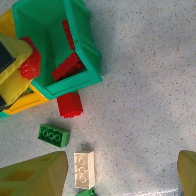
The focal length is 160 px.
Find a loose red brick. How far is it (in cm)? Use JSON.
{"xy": [70, 103], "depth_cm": 29.5}
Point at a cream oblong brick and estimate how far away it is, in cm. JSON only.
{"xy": [84, 170], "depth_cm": 29.0}
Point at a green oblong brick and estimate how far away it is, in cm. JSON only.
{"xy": [54, 134], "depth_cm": 31.9}
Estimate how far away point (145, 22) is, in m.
0.281
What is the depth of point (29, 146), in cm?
37.1
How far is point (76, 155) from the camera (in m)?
0.296
